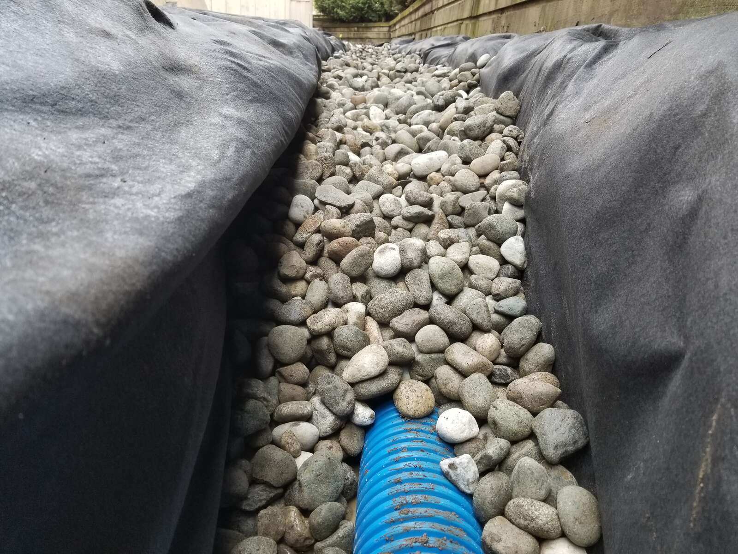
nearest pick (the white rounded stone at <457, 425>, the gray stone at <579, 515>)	gray stone
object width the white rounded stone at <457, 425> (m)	0.049
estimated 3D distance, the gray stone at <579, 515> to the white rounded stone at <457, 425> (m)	0.152
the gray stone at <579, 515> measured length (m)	0.059
